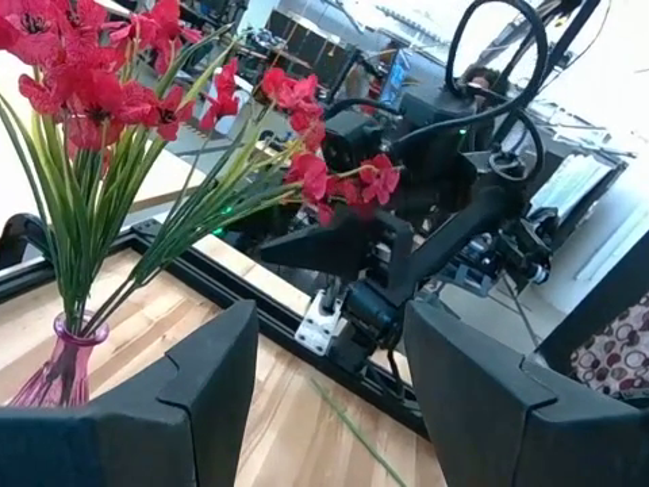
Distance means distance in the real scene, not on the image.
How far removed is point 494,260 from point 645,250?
2358 mm

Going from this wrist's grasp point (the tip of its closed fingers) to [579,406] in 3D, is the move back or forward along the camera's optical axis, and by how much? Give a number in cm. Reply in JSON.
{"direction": "back", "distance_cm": 4.8}

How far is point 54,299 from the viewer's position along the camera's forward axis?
480mm

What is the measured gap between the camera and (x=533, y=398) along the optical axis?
0.06 m

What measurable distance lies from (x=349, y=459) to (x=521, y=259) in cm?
120.9

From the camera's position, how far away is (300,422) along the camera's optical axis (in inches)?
20.42

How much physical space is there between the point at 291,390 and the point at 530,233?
4.105ft

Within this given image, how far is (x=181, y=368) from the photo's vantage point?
67 millimetres

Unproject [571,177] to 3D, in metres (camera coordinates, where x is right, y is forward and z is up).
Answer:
(2.622, 4.823, 0.698)

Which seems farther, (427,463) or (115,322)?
(427,463)

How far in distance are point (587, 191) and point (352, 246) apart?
17.178ft

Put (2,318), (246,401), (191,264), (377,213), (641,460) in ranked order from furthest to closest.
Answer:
1. (191,264)
2. (2,318)
3. (377,213)
4. (246,401)
5. (641,460)

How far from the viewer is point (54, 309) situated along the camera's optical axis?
0.47m

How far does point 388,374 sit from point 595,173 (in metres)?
5.01

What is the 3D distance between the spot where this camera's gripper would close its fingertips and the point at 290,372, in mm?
504

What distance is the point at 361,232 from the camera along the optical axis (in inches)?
13.54

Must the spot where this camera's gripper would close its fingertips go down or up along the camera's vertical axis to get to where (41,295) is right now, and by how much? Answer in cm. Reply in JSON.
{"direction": "down", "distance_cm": 3.9}

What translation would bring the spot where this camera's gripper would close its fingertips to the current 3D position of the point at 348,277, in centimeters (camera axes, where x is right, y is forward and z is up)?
(1.6, 25.0, -0.8)

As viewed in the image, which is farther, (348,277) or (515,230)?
(515,230)

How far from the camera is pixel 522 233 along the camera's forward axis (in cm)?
157.0

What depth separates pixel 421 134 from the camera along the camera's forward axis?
0.37 metres

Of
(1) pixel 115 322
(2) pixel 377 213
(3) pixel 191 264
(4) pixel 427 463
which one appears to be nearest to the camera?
(2) pixel 377 213

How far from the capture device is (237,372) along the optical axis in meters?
0.08

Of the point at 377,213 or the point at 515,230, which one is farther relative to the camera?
the point at 515,230

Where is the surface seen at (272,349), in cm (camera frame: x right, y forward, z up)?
(-7.4, 60.9, -14.9)

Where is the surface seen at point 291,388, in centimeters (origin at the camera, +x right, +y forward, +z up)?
(-4.3, 56.0, -18.7)

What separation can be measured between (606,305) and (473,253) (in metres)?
2.28
